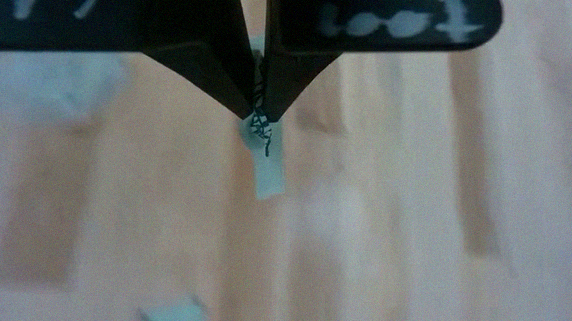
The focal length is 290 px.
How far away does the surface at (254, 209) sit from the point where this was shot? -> 19.8 centimeters
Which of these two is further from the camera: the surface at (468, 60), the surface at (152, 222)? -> The surface at (468, 60)
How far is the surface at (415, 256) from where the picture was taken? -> 20.8 centimeters
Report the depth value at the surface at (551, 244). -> 22.6 centimeters
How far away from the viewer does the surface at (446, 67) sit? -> 24.4 centimeters
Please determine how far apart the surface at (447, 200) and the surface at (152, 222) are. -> 21.4 centimeters
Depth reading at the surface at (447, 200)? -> 22.0 centimeters
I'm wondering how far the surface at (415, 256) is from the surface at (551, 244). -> 11.8 centimeters
